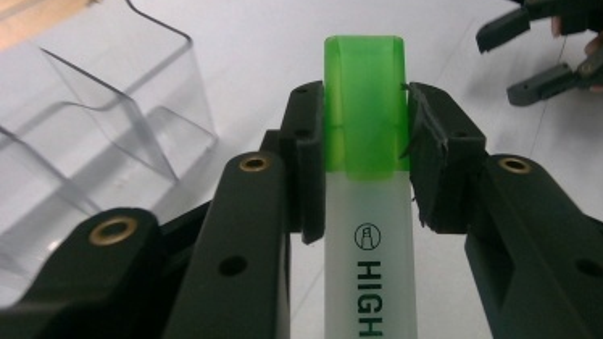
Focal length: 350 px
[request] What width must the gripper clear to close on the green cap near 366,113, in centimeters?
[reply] 2.1
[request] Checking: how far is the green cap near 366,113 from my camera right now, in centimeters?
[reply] 9.0
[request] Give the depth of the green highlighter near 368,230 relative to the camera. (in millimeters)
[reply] 91
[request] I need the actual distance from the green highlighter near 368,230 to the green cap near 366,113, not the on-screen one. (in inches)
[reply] 1.2
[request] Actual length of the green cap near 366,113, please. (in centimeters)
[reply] 3.8
